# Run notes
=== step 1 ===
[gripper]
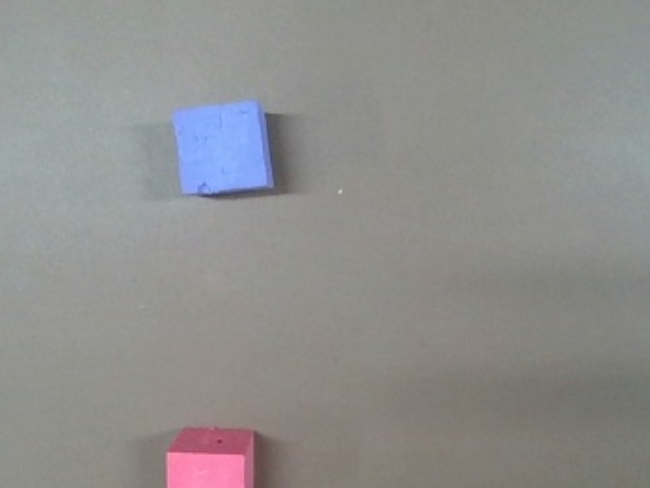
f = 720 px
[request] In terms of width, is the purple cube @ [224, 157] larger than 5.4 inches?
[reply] no
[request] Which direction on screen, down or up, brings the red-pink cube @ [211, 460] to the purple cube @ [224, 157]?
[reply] up
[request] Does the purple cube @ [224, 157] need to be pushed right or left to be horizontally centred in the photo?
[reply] right
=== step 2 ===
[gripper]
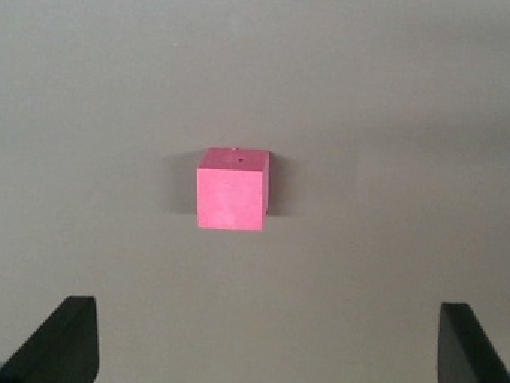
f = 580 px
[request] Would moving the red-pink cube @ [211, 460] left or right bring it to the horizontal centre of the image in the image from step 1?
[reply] right
